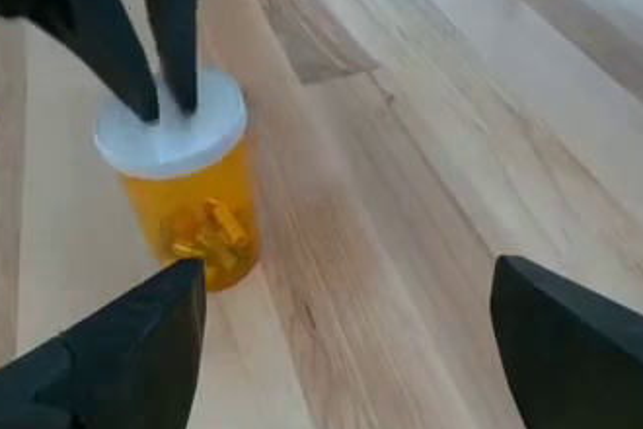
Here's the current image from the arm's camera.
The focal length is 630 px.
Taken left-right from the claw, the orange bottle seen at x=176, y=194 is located 1.8 inches to the left.
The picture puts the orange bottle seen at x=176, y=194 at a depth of 7.3 inches.
